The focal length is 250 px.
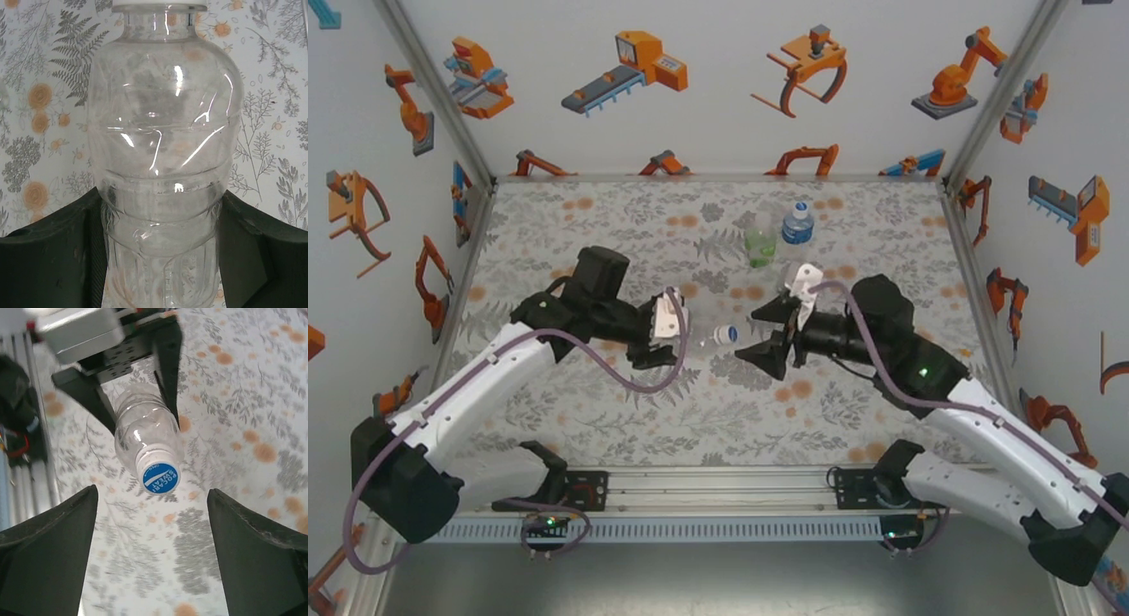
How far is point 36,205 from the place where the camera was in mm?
361

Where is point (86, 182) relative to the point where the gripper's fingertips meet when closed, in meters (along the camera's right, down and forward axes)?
(-0.098, 0.020, 0.199)

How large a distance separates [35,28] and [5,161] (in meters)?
0.211

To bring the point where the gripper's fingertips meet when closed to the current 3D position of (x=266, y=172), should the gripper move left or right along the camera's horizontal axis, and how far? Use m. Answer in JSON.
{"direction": "right", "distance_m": 0.131}

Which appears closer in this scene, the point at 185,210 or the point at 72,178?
the point at 185,210

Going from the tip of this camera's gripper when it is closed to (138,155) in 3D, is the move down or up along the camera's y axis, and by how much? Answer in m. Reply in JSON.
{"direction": "up", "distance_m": 0.019}

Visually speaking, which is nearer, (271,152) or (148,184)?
(148,184)

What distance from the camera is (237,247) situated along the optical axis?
3.38 inches

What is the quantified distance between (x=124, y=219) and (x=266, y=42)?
317 mm

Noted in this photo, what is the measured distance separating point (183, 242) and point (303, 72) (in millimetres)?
303

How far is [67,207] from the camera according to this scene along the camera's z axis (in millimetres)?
104

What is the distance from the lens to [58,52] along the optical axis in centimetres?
37.9

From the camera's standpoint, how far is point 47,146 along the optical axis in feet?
1.204

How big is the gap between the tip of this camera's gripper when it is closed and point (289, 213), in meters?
0.215

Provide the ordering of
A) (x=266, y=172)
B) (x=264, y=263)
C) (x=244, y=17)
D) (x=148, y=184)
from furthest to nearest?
(x=244, y=17), (x=266, y=172), (x=148, y=184), (x=264, y=263)

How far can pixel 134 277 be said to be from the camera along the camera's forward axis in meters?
0.099

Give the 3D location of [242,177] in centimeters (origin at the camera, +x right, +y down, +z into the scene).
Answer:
(10.9, 2.9, 30.5)

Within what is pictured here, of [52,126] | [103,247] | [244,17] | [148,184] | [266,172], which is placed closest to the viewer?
[148,184]

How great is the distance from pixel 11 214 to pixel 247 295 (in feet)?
1.247

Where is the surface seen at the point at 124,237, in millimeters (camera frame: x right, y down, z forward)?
(-11, 32, 96)

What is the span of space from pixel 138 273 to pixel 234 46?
0.313m

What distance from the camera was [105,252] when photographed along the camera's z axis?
0.122 m

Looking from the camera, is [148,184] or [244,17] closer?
[148,184]

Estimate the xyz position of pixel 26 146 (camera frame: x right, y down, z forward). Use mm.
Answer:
(-188, -11, 374)

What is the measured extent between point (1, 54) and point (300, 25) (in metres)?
0.436

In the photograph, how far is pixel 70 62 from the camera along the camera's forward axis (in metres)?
0.373

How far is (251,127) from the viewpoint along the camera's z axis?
1.013 feet
